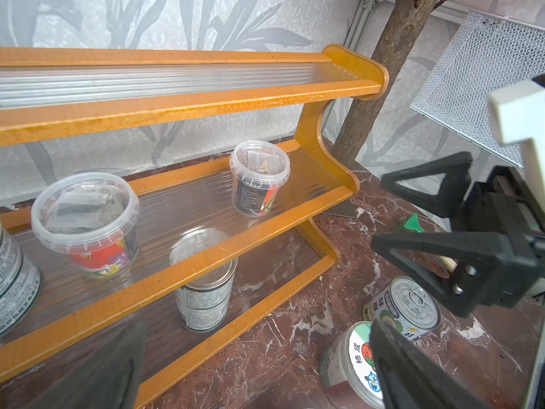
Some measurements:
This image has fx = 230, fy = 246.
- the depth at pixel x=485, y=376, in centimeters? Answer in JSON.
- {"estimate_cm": 40.0}
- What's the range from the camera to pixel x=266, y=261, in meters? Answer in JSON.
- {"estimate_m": 0.432}
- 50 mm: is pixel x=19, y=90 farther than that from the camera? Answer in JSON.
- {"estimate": true}
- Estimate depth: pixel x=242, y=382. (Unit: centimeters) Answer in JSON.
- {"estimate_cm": 30.2}
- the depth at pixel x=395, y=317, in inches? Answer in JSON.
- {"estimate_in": 13.7}
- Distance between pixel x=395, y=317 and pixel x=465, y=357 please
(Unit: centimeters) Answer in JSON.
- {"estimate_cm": 18.1}
